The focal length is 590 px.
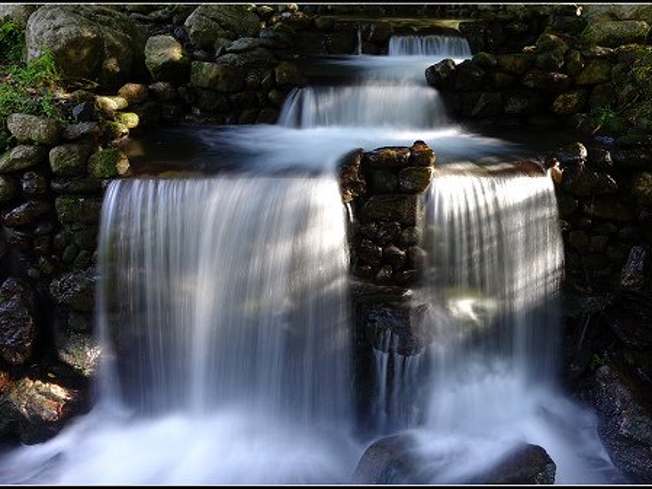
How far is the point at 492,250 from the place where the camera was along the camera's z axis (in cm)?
497

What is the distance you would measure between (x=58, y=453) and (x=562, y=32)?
7887 mm

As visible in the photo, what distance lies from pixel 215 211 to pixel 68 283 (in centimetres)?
139

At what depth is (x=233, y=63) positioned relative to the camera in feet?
23.1

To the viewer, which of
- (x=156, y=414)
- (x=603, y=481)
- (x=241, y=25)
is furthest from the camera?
(x=241, y=25)

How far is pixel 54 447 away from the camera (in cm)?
485

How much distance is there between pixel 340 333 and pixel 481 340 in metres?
1.24

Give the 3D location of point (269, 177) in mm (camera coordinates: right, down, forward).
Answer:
(-486, -578, 5131)

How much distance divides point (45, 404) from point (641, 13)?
26.3ft

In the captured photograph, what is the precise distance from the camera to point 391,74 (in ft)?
23.8

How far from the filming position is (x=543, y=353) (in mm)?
5214

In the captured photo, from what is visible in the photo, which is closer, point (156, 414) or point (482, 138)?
point (156, 414)

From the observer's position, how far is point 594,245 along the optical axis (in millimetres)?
5187

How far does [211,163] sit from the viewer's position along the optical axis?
562cm

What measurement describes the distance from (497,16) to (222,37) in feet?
13.9

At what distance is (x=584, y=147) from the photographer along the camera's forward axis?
526 cm

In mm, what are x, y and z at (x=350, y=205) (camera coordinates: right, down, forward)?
(206, -323, 4836)

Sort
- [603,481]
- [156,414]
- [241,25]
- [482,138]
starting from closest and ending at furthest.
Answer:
[603,481] < [156,414] < [482,138] < [241,25]

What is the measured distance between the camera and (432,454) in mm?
4480

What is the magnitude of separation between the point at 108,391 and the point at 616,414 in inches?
166

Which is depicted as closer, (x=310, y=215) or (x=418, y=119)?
(x=310, y=215)

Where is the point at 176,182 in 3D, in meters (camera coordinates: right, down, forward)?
(-1.26, -0.53, 5.07)
